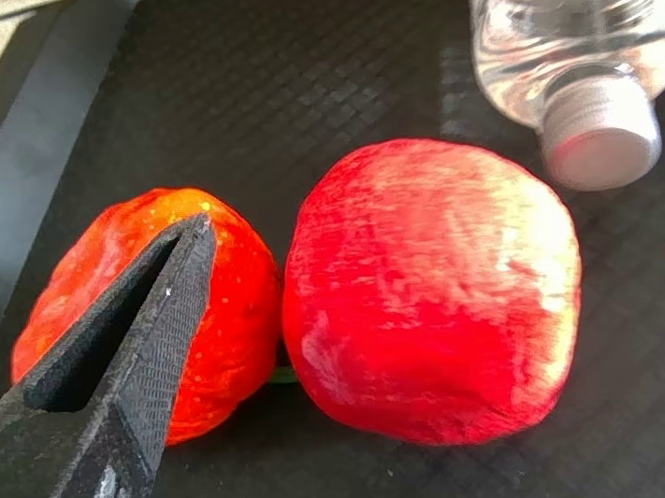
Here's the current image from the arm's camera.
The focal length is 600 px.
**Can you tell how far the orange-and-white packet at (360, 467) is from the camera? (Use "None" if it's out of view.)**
None

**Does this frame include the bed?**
No

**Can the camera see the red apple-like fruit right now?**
Yes

